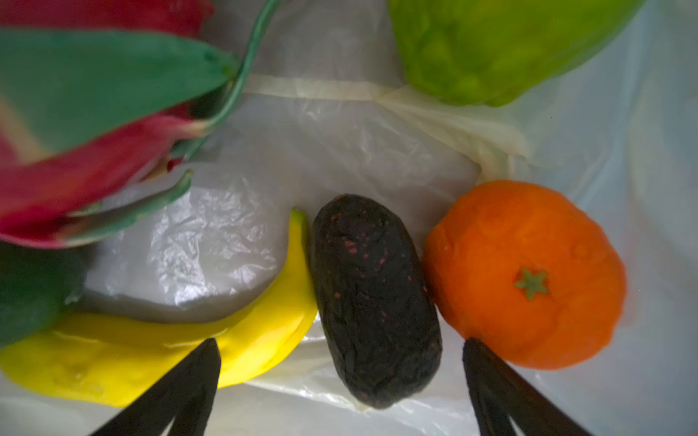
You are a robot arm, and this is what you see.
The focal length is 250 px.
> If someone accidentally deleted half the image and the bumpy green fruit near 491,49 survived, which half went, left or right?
left
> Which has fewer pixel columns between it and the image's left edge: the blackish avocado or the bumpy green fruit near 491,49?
the blackish avocado
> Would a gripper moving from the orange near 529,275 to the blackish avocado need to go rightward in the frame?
no
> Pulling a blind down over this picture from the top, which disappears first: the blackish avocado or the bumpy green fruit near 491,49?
the bumpy green fruit
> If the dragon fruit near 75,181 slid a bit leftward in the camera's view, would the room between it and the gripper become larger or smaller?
larger
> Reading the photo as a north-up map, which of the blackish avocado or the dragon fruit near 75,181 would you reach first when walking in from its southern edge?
the blackish avocado
